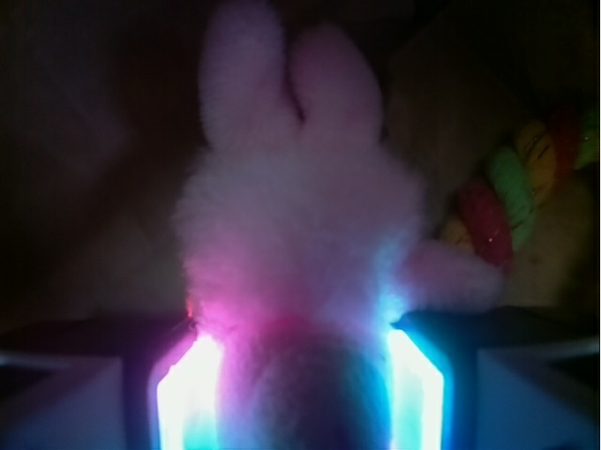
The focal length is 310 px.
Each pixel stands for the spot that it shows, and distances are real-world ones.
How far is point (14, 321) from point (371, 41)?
0.355 ft

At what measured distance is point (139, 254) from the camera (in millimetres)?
72

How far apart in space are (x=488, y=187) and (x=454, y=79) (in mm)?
28

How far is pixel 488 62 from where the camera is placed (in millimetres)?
73

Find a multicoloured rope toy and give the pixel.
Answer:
(513, 192)

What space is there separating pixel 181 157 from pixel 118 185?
16 millimetres

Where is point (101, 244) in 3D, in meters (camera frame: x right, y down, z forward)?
(-0.043, 0.004, 0.071)

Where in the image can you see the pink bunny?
(301, 216)

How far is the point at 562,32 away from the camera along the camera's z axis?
0.220 feet

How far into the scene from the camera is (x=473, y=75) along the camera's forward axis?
0.072m

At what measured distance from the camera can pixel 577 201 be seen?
75mm

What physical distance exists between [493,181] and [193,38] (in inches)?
2.83

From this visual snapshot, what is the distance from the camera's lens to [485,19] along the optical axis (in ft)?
0.230

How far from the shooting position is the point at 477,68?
73 millimetres

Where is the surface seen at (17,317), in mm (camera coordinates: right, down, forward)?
(-64, 21, 68)

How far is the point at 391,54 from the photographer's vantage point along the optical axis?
72 mm
